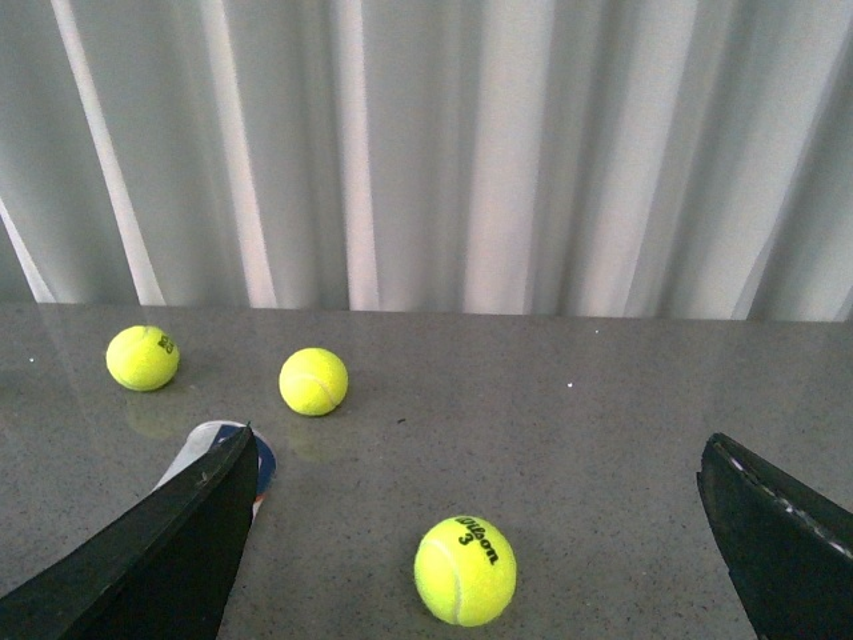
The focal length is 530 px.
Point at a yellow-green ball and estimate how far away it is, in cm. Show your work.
Pixel: (463, 570)
Edge pixels: (413, 571), (516, 571)
Size in the image = 516 − 413 = 103 px
Physical size ≈ 6.7 cm
Distance = focal length × physical size / size in the image = 530 × 6.7 / 103 = 34.5 cm
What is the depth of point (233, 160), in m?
0.634
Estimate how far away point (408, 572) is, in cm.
38.6
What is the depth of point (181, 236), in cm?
71.1
